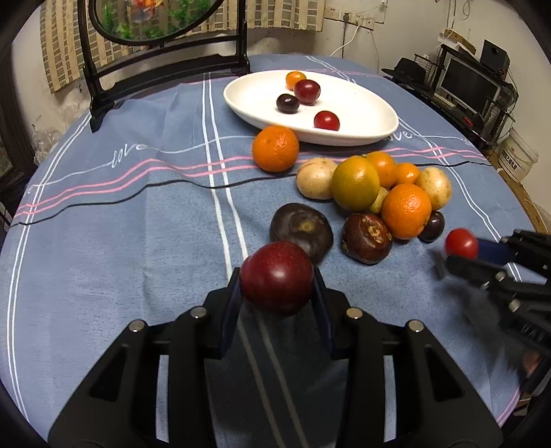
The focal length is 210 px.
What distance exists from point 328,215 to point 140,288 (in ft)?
0.52

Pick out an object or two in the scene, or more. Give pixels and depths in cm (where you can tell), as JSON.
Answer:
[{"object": "small red tomato", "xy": [461, 243]}, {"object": "dark red plum", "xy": [277, 276], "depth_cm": 9.3}, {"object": "blue tablecloth", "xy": [120, 242], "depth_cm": 14.5}]

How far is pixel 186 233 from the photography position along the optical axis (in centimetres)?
15.4

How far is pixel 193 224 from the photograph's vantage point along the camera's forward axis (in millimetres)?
159

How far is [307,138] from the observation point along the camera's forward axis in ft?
0.67

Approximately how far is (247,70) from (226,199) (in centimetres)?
33.6

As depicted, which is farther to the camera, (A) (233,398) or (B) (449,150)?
(B) (449,150)

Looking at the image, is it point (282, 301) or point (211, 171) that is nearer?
point (282, 301)

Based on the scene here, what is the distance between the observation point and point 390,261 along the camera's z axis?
0.485 ft

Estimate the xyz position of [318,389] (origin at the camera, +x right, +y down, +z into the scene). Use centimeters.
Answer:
(2.6, 10.2, 9.4)

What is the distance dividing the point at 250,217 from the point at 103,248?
13.7cm

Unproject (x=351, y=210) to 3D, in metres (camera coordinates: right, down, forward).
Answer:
(0.058, -0.006, 0.153)

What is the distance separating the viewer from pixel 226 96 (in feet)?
0.77

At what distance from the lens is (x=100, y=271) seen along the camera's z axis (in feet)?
0.41

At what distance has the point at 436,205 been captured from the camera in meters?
0.14

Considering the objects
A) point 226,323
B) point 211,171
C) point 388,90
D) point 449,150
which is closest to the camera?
point 226,323

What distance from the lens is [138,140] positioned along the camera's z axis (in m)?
0.22

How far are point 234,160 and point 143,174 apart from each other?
95mm
